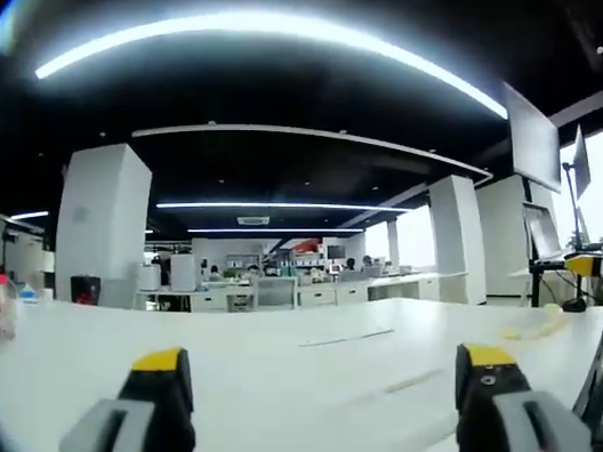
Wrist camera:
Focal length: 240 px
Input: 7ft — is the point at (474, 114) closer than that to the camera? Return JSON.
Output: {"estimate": false}
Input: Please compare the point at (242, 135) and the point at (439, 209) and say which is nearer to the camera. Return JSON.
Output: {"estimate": "point at (242, 135)"}
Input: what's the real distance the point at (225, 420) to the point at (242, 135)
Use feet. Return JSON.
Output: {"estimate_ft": 10.9}
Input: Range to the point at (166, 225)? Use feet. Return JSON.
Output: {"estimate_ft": 18.8}
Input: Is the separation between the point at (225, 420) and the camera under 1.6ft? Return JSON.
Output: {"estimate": true}
